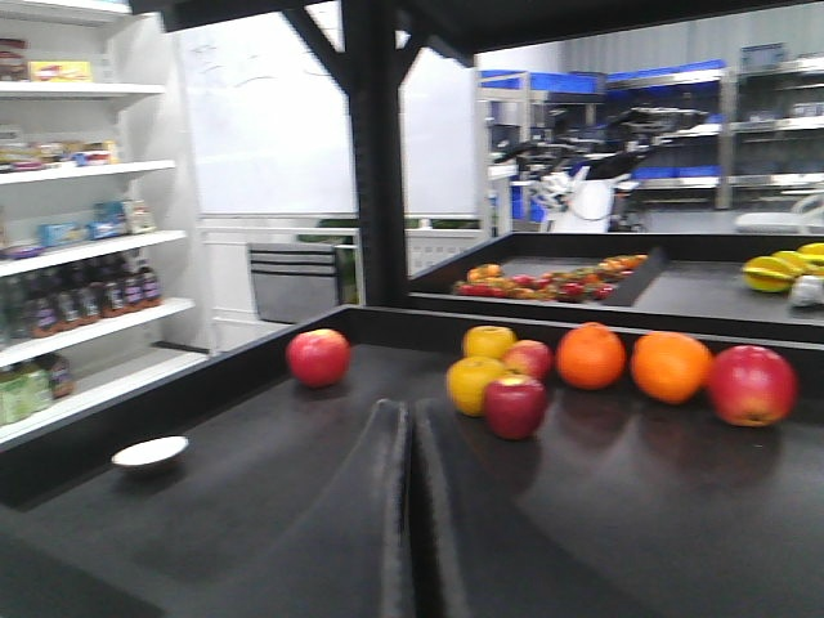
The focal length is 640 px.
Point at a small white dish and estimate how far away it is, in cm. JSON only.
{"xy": [148, 453], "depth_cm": 76.1}
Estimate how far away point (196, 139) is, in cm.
239.1
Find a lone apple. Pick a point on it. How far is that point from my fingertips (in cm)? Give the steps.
Where the fingertips would meet: pixel (410, 448), depth ≈ 12.0 cm
Lone apple: pixel (319, 355), depth ≈ 97.6 cm
Ahead = object depth − fingertip depth = 97.6 − 12.0 = 85.6 cm
Right of the fingertips ≈ -13.7 cm
Down from the fingertips ≈ 7.2 cm
Total distance = √(ahead² + right² + down²) = √(85.6² + (-13.7)² + 7.2²) = 87.0 cm
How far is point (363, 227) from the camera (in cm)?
120.0
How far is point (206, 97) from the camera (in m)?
2.310
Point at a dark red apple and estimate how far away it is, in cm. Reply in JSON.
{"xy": [514, 406], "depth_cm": 76.5}
